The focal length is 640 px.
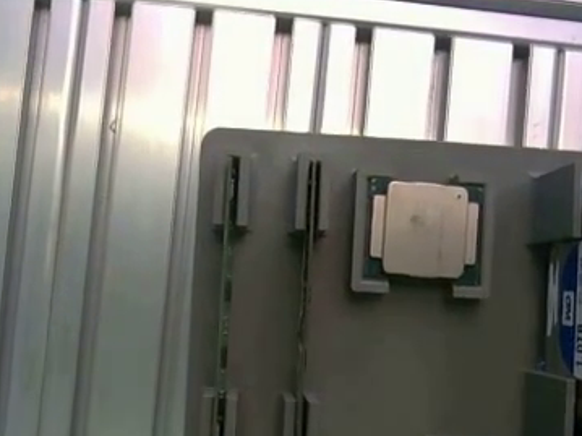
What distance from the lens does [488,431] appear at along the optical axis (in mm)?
300

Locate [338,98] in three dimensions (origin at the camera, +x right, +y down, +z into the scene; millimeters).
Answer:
(23, -59, 324)

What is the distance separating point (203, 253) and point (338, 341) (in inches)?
2.98

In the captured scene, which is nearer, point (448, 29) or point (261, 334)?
point (261, 334)

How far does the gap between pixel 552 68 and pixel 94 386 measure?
276mm

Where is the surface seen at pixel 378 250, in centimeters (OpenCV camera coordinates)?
(3.9, 1.5, 29.4)

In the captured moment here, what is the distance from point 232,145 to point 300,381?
0.116 m

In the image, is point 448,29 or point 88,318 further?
point 448,29

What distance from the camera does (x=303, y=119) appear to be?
32.1 cm

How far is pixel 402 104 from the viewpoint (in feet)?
1.068

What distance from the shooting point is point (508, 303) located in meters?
0.308

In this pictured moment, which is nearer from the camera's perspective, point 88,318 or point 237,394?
point 237,394

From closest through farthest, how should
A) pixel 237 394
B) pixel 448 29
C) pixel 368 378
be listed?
pixel 237 394, pixel 368 378, pixel 448 29

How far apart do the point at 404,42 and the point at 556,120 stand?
86 millimetres

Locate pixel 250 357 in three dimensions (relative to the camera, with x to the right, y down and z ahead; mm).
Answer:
(-19, 65, 293)

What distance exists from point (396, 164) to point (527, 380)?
0.120m

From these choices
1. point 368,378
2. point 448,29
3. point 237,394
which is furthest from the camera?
point 448,29

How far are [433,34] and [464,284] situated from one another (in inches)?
5.00

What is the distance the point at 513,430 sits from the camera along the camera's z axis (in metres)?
0.301

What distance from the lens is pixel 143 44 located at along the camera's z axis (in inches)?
12.57

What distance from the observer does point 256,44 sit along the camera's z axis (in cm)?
32.4

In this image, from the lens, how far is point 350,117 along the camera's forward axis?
323 mm

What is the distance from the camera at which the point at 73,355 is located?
11.71 inches
